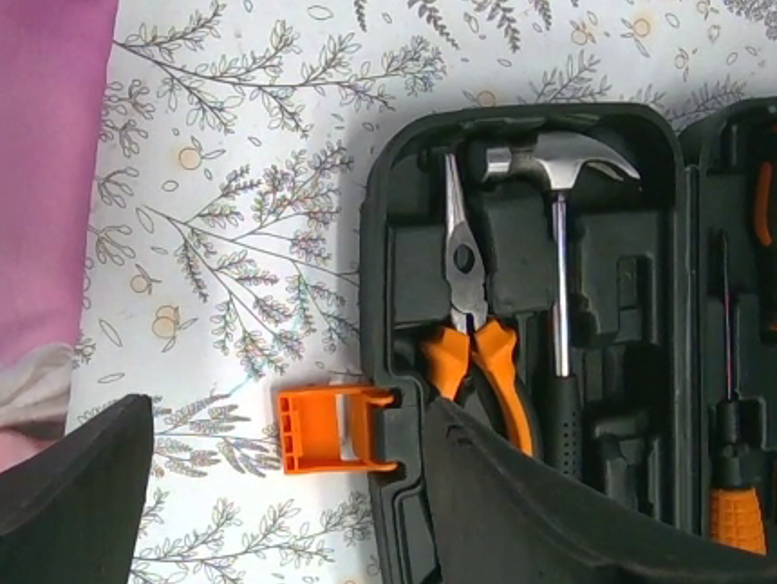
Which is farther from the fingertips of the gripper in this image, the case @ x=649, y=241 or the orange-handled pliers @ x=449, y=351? The case
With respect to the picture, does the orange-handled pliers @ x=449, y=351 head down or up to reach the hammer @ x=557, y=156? Up
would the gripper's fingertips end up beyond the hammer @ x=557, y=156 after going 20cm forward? Yes
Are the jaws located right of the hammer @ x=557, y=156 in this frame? No
